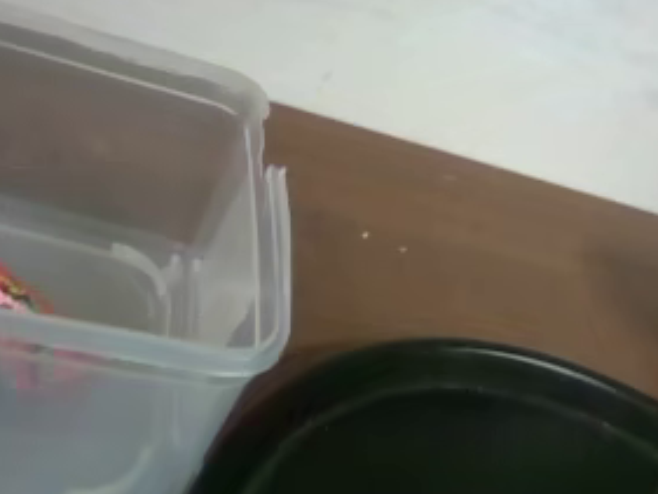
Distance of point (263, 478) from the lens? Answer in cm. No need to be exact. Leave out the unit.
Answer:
30
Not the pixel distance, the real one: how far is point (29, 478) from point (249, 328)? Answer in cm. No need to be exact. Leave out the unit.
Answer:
9
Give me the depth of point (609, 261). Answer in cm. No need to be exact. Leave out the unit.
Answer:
60
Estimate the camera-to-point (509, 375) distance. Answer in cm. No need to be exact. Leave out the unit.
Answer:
40
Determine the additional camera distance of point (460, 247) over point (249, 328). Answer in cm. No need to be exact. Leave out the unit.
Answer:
29
